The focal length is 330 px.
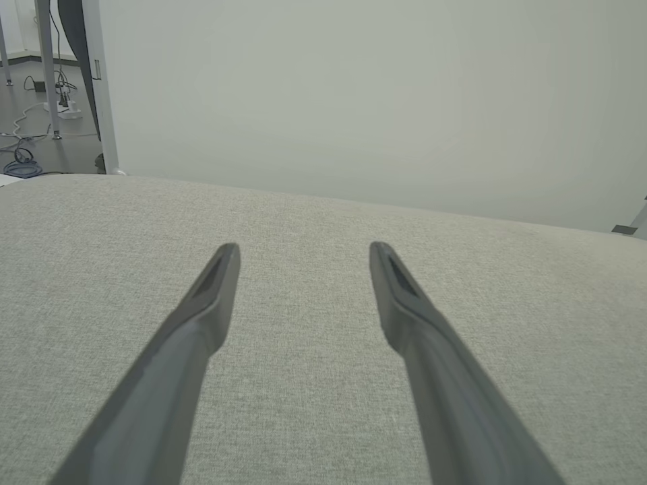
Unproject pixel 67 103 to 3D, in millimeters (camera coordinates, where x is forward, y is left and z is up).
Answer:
(1558, 1348, 738)

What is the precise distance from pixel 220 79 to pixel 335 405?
1.844 feet

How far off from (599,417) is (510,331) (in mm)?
78

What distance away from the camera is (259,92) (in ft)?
1.895

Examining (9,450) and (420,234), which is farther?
(420,234)

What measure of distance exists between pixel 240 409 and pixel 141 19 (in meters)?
0.618

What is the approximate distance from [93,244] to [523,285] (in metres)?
0.423

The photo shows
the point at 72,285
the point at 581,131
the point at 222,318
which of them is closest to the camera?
the point at 222,318

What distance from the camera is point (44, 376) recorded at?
18.1 centimetres

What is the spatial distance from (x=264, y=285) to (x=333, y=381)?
0.097 m

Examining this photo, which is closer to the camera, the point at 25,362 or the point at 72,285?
the point at 25,362

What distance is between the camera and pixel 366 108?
606 mm

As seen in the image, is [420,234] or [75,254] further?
[420,234]

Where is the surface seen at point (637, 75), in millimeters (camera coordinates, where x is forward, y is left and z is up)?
(601, -560, 298)

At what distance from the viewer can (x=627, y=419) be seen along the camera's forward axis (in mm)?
246

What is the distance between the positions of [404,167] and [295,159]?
221 mm

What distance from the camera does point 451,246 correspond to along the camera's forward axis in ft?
1.300

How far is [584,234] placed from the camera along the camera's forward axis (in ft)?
1.776

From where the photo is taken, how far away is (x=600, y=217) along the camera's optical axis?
78.0 centimetres

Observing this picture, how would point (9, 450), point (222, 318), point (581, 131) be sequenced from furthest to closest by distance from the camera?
point (581, 131) > point (9, 450) > point (222, 318)

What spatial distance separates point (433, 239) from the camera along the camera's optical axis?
403 mm

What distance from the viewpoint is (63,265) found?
0.253 meters

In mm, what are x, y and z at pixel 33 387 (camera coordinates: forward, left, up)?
(175, 171, -87)
